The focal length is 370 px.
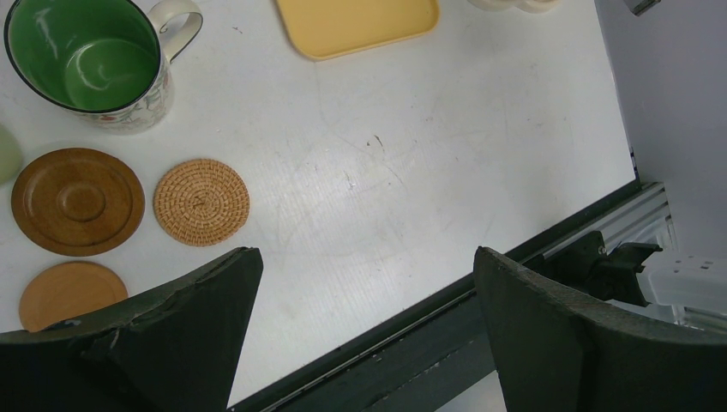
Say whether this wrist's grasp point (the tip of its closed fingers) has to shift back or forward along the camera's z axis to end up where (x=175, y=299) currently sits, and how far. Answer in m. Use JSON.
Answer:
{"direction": "back", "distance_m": 0.059}

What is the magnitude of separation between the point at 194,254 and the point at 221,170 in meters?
0.100

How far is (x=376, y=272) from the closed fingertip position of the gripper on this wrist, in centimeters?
36.3

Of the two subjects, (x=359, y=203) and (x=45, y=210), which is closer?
(x=45, y=210)

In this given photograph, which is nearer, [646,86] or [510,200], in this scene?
[510,200]

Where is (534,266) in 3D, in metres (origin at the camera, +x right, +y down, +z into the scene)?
(0.274, 0.093, 0.613)

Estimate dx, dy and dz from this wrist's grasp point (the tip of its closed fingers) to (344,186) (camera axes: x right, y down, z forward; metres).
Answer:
(-0.031, -0.049, 0.337)

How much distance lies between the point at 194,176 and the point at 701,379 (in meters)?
0.442

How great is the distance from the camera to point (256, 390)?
0.451 meters

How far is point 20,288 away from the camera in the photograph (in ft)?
1.190

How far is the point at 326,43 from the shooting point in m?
0.469

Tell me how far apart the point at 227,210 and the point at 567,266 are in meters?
0.541

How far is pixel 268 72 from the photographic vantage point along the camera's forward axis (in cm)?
44.6

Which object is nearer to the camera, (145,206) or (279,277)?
(145,206)

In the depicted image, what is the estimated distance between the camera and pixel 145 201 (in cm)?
39.9

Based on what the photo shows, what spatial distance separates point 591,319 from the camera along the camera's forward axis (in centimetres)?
7.7

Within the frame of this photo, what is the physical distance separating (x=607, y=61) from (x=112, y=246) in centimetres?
81.5

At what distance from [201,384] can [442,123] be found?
0.496 metres

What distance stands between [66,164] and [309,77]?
27.5 cm

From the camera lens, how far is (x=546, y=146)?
0.616 meters

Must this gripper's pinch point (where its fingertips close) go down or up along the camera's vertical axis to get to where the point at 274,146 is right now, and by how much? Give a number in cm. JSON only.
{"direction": "up", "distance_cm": 9.6}

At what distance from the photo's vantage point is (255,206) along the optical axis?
0.445m

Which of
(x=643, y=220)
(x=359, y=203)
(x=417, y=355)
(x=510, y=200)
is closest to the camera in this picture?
(x=359, y=203)

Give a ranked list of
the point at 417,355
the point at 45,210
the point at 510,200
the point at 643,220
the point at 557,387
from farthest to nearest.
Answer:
1. the point at 643,220
2. the point at 510,200
3. the point at 417,355
4. the point at 45,210
5. the point at 557,387

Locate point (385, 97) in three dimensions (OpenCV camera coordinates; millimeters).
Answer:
(22, -153, 504)

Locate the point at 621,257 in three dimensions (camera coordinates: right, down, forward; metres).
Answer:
(0.358, 0.067, 0.523)

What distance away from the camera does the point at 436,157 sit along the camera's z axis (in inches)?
21.12
